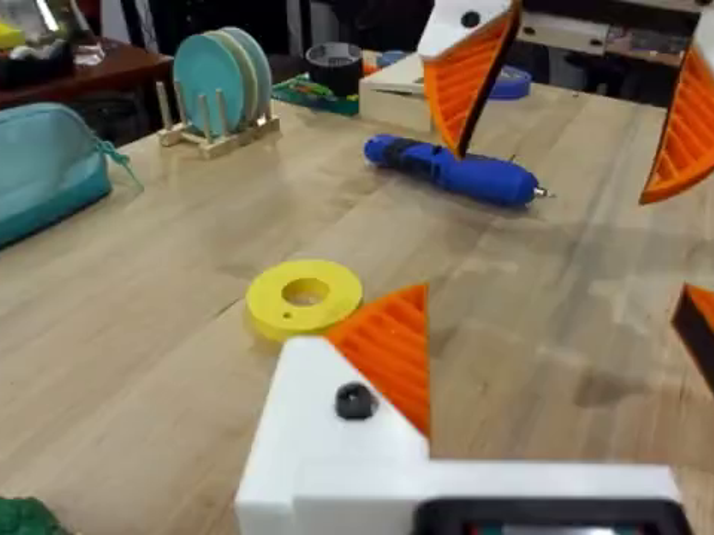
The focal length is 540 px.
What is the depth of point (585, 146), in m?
0.736
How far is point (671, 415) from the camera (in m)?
0.365
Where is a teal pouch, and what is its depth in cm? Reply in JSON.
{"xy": [31, 153], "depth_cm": 48.8}
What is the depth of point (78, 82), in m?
1.137
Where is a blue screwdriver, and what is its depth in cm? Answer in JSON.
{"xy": [494, 180], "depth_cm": 56.5}
